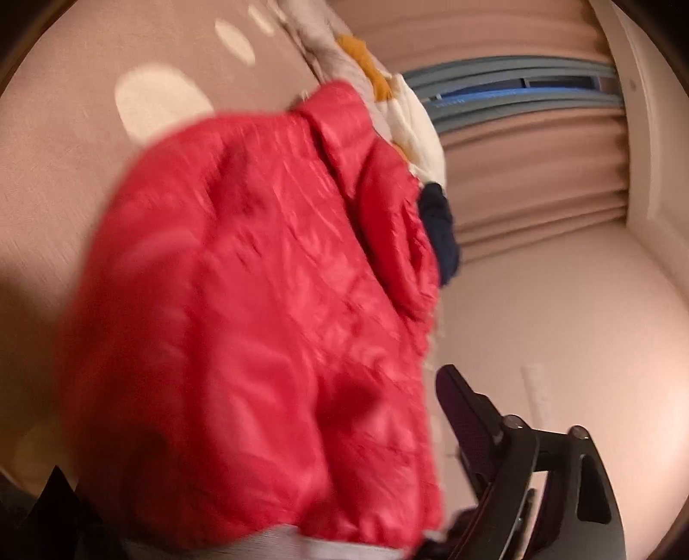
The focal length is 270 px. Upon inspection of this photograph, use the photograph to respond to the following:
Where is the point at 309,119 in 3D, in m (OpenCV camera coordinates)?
(-0.029, -0.150, 0.189)

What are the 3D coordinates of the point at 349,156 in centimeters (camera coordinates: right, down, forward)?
(0.5, -13.5, 23.2)

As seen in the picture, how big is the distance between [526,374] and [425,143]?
101.1 centimetres

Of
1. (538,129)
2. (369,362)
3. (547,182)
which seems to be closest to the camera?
(369,362)

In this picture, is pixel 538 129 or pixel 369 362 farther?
pixel 538 129

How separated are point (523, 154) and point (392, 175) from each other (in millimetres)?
1381

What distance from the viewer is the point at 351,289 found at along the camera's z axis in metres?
0.16

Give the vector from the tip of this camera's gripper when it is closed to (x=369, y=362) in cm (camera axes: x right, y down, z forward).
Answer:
(1.4, 0.2, 1.0)

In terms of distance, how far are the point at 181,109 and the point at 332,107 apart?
6.43 inches

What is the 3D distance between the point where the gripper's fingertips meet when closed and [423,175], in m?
0.76

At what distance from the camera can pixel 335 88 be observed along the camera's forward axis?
23.3 cm

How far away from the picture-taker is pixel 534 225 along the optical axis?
4.270 feet

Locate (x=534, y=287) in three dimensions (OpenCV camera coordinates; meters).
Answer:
(1.046, -0.042, 1.185)

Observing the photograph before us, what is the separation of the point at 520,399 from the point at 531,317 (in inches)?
17.19

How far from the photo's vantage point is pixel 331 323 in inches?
5.61

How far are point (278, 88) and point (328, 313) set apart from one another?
0.26 meters

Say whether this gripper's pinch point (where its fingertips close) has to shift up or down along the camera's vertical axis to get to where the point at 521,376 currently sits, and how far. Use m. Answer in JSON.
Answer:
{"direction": "down", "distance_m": 0.320}

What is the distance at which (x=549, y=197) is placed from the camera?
1167mm

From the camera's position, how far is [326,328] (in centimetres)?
13.9

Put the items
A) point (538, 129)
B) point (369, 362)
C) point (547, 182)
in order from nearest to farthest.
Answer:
point (369, 362) < point (538, 129) < point (547, 182)

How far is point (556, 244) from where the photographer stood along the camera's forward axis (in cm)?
127.2

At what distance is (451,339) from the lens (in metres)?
1.25

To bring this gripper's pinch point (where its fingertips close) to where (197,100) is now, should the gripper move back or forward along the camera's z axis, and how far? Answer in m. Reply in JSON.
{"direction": "back", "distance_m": 0.022}

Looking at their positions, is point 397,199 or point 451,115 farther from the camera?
point 451,115

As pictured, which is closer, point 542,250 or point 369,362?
point 369,362

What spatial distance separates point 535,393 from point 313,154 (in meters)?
1.18

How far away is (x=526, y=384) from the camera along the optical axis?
89.6 cm
